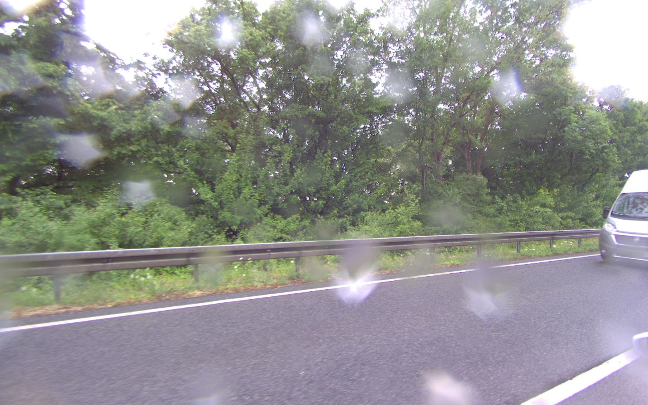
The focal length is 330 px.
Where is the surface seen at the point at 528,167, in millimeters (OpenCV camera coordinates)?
(11142, -1952, 18297)

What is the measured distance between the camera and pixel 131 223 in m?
7.03

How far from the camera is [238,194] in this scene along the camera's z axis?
9.23 metres

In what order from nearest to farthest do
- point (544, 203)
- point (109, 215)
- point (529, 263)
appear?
point (109, 215)
point (529, 263)
point (544, 203)

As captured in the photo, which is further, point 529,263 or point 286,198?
point 286,198

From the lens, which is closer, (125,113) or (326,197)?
(125,113)

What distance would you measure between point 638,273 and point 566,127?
37.8ft

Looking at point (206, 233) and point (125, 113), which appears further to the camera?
point (125, 113)

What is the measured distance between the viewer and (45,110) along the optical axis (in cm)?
824

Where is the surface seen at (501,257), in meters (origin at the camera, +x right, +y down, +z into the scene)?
(4.94, 1.43, 9.37)

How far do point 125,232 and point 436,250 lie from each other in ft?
30.2

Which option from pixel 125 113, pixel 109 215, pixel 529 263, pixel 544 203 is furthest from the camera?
pixel 544 203

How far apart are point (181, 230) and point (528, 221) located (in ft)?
47.0

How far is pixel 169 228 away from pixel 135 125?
2752 millimetres

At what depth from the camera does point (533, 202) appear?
17365mm

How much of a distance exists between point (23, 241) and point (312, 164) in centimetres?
755

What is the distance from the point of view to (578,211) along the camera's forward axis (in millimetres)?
19168

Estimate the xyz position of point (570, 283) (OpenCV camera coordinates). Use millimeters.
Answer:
(4718, 1466, 6431)

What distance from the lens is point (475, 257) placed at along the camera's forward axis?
934 centimetres

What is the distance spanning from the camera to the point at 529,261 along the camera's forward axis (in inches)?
350

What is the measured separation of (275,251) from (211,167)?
442cm

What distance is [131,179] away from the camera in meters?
9.27

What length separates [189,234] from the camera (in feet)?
26.6
